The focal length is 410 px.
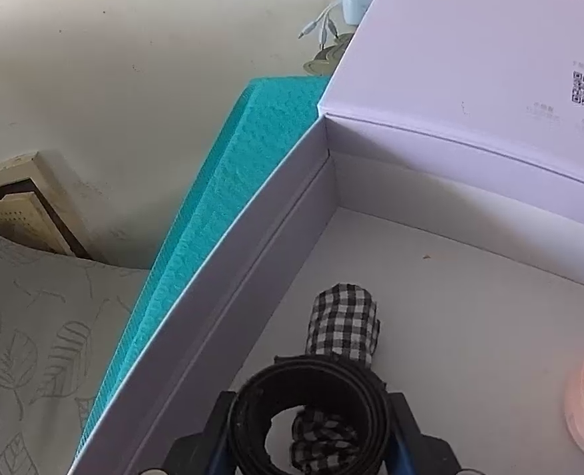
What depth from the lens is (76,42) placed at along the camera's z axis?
40.9 cm

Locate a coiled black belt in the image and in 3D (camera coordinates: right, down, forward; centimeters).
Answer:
[312, 442], at (0.6, 6.1, 11.3)

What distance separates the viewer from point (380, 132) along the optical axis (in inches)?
6.36

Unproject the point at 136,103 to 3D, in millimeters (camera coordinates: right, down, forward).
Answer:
(-196, -174, 476)

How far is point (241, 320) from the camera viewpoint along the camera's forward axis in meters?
0.151

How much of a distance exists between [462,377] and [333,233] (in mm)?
90

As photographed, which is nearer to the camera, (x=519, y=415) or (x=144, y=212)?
(x=519, y=415)

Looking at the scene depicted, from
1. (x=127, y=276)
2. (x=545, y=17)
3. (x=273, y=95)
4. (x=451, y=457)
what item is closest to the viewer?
(x=451, y=457)

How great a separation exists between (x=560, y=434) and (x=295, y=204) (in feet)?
0.461

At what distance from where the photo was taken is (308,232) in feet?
0.595

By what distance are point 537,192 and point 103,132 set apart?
53.4cm

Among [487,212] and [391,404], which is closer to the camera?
[391,404]

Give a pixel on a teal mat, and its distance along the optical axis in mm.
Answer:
(212,195), 230 mm

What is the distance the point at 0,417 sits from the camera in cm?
43.9

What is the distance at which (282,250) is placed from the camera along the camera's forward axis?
166 mm

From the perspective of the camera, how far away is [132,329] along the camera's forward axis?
0.625 feet

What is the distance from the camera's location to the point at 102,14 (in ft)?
1.251

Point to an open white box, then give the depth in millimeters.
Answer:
[212,322], 135 millimeters

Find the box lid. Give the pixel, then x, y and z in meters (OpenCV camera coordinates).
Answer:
(552, 62), at (0.112, -0.082, 0.143)

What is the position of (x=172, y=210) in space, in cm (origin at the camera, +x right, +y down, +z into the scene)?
(-18.5, -4.4, 62.1)

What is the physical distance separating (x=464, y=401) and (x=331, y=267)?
8.3cm
